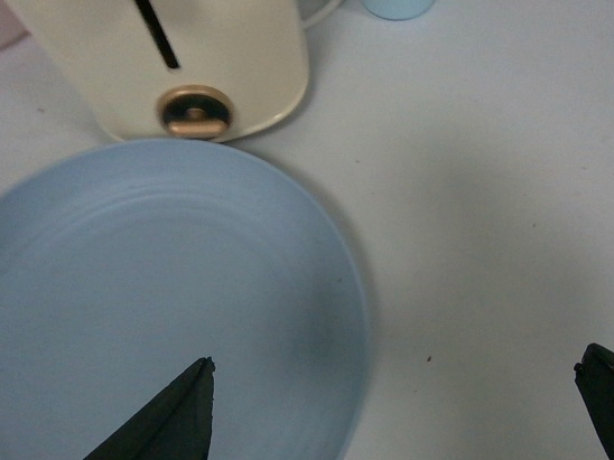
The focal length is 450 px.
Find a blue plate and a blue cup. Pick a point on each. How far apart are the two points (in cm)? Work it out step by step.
Blue plate: at (145, 257), depth ≈ 24.7 cm
Blue cup: at (403, 9), depth ≈ 30.6 cm
Gap in the image plane ≈ 23.0 cm
Depth gap = 30.6 − 24.7 = 5.9 cm
Total distance = √(gap in the image plane² + depth gap²) = √(23.0² + 5.9²) = 23.7 cm
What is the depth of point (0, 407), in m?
0.22
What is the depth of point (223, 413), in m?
0.22
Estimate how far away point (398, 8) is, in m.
0.31
